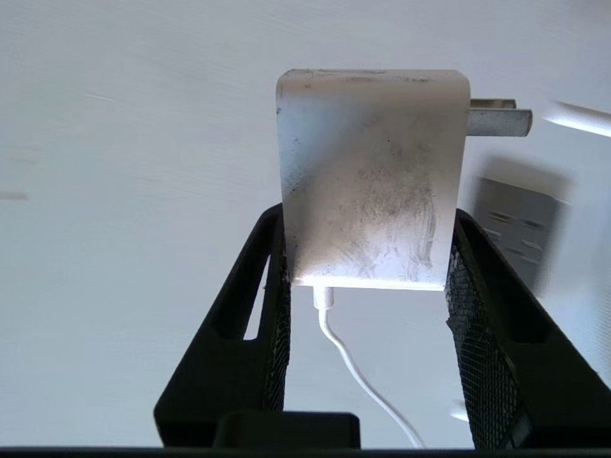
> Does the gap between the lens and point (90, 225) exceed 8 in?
yes
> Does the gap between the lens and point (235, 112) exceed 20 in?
no
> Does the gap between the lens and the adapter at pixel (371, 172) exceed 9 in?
no
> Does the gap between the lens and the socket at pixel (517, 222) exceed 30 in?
no
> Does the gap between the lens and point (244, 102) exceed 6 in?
yes
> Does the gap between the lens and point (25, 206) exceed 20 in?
no
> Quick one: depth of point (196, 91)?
I'd estimate 10.7 in.
